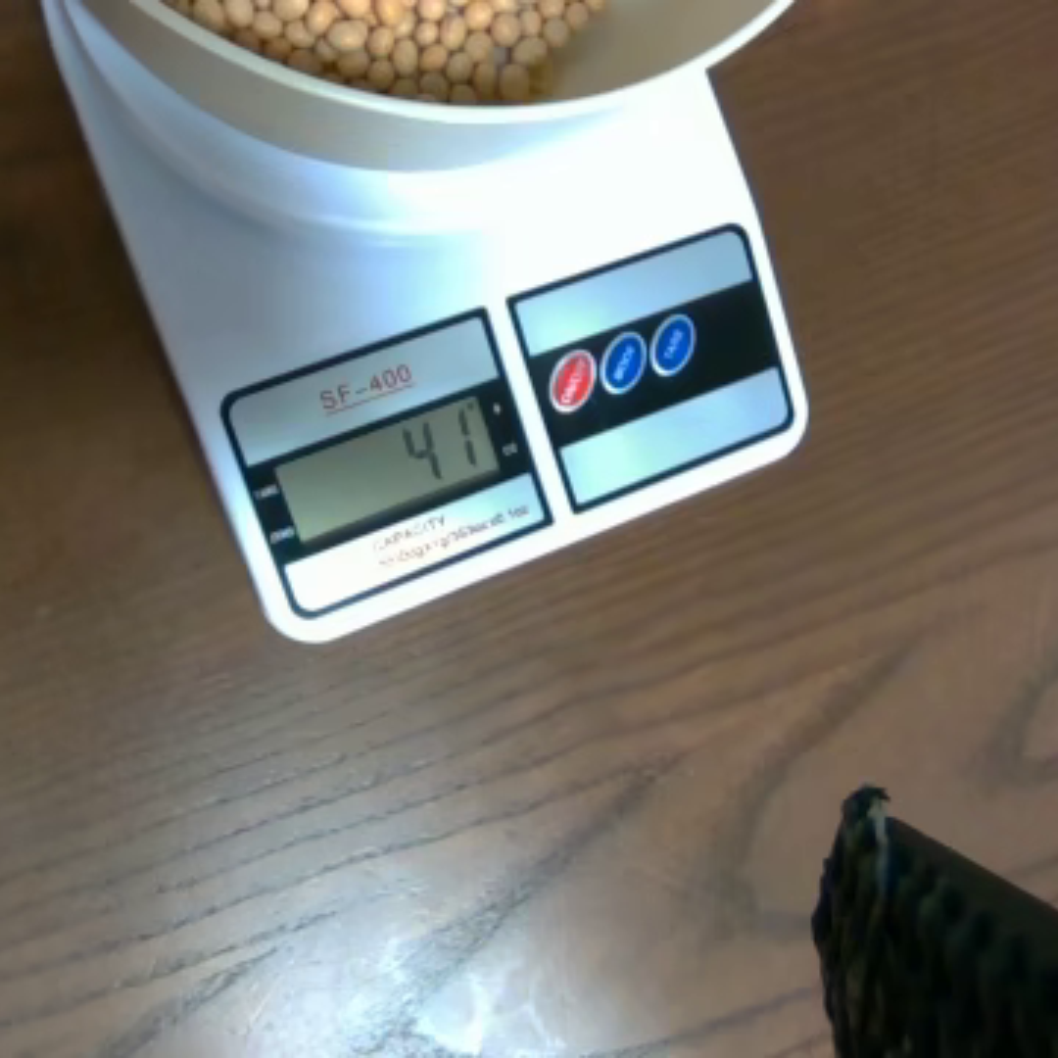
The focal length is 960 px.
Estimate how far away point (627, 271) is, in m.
0.236
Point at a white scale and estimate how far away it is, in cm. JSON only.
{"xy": [483, 342], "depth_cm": 22.8}
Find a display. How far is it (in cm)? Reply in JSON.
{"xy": [418, 456], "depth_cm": 22.7}
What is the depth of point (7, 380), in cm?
22.6
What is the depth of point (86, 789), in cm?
22.6
